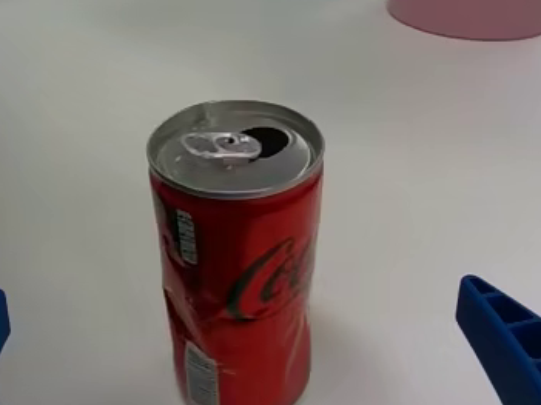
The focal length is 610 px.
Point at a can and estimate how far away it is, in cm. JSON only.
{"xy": [238, 262], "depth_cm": 16.9}
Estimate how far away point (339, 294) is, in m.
0.264
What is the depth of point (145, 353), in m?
0.241
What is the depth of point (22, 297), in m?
0.268
